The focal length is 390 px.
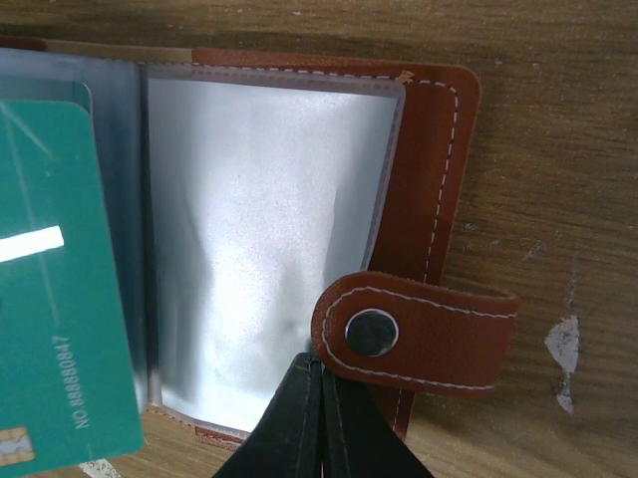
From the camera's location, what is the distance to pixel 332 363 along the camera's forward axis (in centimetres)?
7.3

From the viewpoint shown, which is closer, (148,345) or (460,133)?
(460,133)

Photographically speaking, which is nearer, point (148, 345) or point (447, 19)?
point (447, 19)

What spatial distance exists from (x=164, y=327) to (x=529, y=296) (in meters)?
0.089

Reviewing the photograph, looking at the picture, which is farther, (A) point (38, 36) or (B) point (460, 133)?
(A) point (38, 36)

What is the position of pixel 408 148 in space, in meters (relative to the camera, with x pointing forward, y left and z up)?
(0.077, -0.017, 0.018)

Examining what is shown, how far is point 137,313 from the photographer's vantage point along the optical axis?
0.330 feet

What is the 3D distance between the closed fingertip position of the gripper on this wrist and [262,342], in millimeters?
17

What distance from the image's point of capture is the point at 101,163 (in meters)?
0.089

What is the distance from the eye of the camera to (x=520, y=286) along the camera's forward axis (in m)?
0.082

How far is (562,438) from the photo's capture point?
3.43 inches

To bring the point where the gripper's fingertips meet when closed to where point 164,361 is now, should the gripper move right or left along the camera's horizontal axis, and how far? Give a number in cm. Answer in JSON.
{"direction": "left", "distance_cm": 4.3}

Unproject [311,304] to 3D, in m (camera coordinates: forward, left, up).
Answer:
(0.090, 0.002, -0.015)

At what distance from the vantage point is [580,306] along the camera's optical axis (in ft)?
0.261

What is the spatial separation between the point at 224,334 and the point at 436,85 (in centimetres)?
7.5

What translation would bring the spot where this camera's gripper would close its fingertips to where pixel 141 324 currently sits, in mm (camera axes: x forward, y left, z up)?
(7, 48, 11)

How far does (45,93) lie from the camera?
8.5 centimetres

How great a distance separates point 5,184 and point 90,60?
3.4 cm

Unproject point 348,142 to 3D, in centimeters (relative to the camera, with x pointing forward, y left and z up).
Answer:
(7.8, -0.6, 2.0)

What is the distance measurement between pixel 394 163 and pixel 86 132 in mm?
58

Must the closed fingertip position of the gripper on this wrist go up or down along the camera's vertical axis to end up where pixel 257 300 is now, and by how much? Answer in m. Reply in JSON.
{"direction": "up", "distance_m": 0.019}

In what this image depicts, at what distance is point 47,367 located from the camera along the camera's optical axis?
8.5 centimetres

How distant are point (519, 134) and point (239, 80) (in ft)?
0.188

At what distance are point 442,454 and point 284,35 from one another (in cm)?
10.5

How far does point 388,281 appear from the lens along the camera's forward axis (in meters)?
0.069
